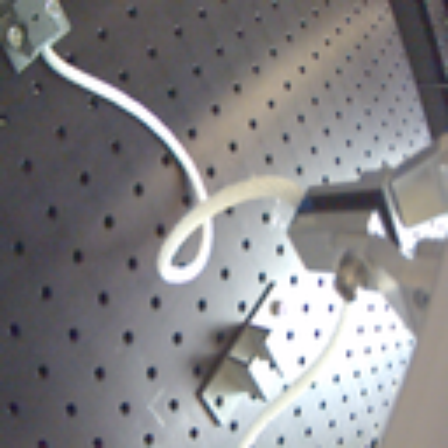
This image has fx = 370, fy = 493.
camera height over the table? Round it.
Roughly 0.21 m.
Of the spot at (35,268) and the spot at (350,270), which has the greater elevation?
The spot at (350,270).
